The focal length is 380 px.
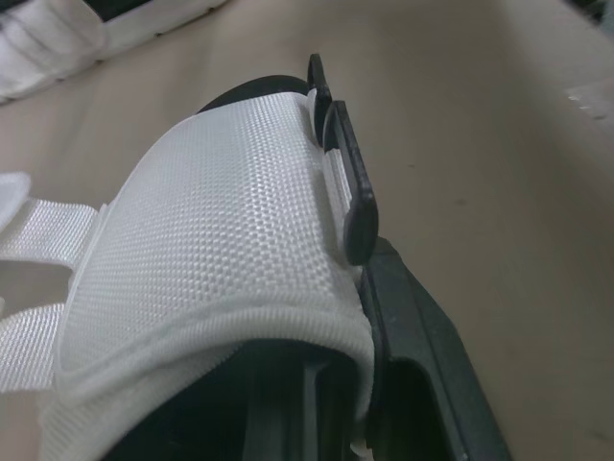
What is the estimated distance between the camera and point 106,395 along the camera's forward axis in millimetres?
61

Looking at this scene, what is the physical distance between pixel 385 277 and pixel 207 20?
1.094 feet

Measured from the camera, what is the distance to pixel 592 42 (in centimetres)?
18.3

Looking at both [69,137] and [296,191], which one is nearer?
[296,191]

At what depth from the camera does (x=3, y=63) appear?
30.0cm

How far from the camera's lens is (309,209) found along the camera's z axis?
0.069 meters

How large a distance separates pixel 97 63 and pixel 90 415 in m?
0.366

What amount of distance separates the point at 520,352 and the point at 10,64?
395 mm

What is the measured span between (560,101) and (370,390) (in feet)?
0.550

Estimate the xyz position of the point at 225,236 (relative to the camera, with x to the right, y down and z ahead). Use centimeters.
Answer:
(-1.5, 0.1, 6.6)

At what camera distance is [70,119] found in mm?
298

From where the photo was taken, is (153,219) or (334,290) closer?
(334,290)

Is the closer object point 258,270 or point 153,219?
point 258,270

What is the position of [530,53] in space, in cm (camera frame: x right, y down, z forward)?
(11.0, -8.9, 19.2)

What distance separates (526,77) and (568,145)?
5.0 centimetres

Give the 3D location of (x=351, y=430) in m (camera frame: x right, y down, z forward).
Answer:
(0.006, 0.032, 0.061)

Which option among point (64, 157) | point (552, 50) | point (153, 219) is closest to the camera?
point (153, 219)

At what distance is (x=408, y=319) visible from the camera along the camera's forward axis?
0.063m

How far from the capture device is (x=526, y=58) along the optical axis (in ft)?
0.625

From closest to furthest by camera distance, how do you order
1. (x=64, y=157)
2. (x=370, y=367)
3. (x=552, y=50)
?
(x=370, y=367) → (x=552, y=50) → (x=64, y=157)

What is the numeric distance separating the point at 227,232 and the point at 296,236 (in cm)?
1.2

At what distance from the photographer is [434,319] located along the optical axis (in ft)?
0.210

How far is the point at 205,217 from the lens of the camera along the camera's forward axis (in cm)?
7.1
